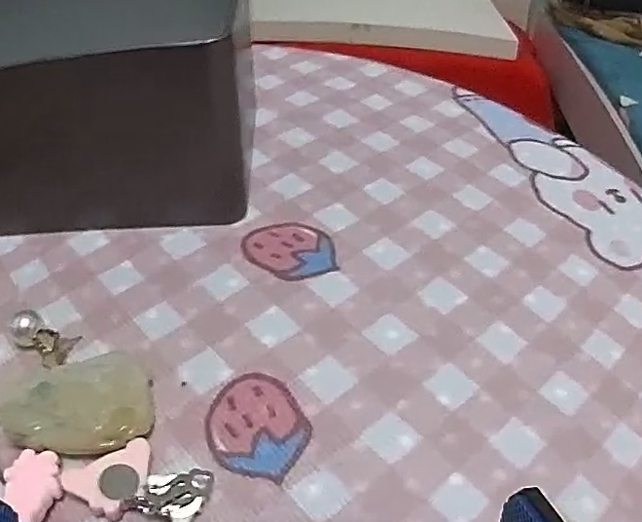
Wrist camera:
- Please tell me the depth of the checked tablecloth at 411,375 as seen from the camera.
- 16.5cm
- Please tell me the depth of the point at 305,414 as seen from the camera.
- 15.5cm
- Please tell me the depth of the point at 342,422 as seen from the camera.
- 15.3cm
